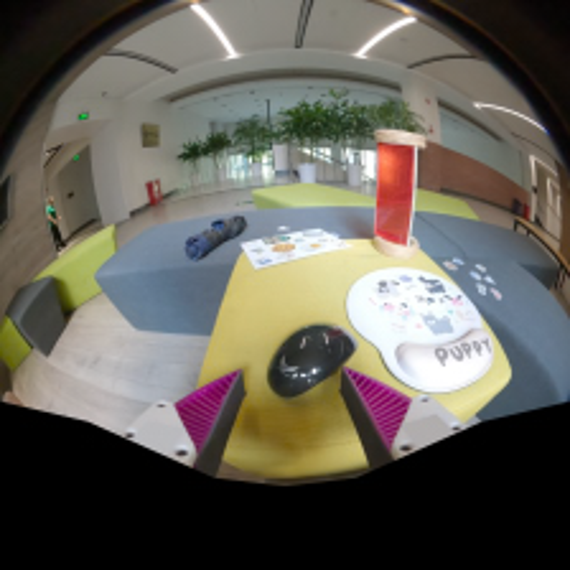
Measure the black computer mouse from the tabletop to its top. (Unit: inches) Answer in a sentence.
Its top is 1.2 in up.
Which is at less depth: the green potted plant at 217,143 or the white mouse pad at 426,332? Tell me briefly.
Looks like the white mouse pad.
